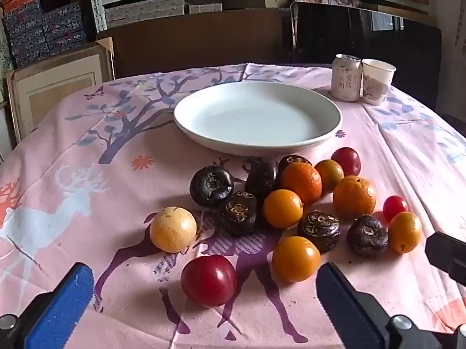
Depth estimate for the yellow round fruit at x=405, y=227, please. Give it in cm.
19

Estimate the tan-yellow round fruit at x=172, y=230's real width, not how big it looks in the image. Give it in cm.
4

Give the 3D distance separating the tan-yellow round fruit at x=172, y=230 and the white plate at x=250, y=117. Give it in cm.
27

